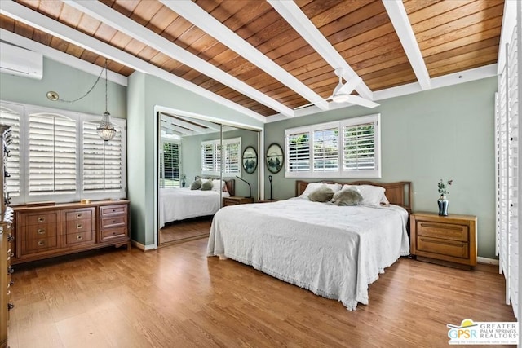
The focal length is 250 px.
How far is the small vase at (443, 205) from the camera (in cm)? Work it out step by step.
Endpoints: (442, 194), (442, 216)
Physical span ≈ 29.8 cm
Span in pixels = 216 - 194 = 22 px
Distance = focal length * physical span / span in pixels = 250 * 29.8 / 22 = 338.6 cm
